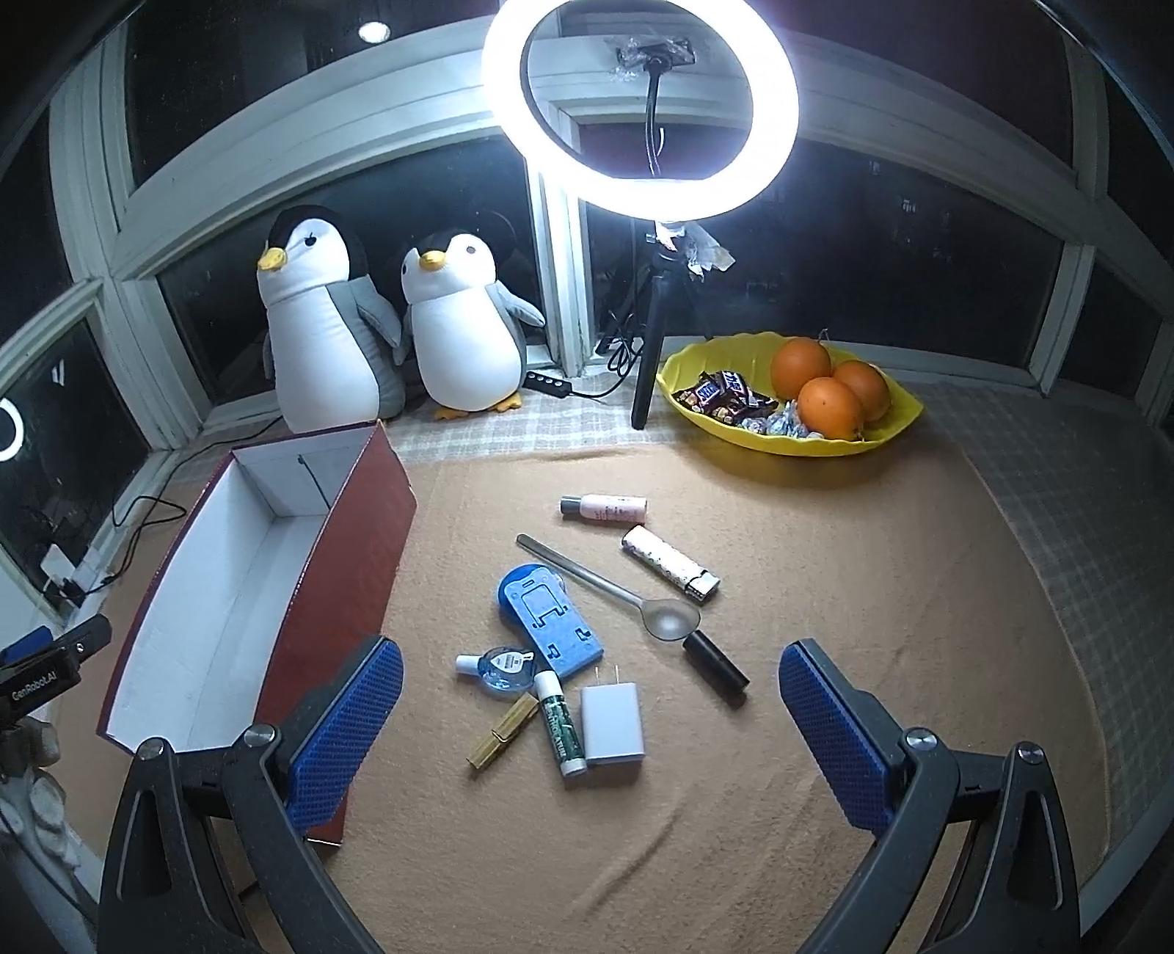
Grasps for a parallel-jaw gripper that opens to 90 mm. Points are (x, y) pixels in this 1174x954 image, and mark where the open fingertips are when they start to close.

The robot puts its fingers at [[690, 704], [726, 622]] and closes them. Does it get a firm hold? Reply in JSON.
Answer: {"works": true}

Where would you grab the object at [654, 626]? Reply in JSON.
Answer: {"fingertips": [[637, 644], [707, 610]]}

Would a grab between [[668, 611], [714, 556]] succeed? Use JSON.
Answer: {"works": false, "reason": "blocked"}

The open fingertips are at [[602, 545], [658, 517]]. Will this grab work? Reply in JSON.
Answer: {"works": false, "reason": "slips"}

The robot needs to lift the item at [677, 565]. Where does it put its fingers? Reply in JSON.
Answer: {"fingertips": [[651, 583], [685, 549]]}

